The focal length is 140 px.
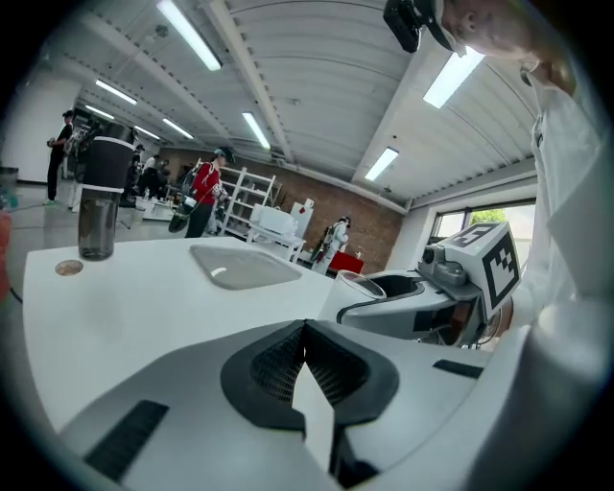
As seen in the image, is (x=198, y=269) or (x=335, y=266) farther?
(x=335, y=266)

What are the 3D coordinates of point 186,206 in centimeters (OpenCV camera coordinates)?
(-145.9, -49.2, 142.8)

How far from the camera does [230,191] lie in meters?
4.213

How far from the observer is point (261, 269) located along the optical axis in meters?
0.491

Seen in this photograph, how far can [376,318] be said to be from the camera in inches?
3.94

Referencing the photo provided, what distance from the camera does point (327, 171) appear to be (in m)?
4.083

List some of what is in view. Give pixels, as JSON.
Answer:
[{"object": "cup", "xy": [358, 288]}]

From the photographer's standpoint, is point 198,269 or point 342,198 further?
point 342,198

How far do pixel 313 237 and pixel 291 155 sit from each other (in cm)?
248.4

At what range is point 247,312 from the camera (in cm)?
26.4

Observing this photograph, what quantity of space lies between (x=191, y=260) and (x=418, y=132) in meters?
2.860

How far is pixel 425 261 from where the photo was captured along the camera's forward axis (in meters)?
0.144

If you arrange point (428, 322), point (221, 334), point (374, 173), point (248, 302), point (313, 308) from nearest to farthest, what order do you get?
point (428, 322) → point (221, 334) → point (248, 302) → point (313, 308) → point (374, 173)

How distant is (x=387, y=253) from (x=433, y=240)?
1.472 metres

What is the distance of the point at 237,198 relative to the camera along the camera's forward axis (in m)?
4.234

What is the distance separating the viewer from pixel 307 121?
2.281 m

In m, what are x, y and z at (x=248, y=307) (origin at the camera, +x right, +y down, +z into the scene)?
(-0.122, 0.126, 0.279)

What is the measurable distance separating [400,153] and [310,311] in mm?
3129
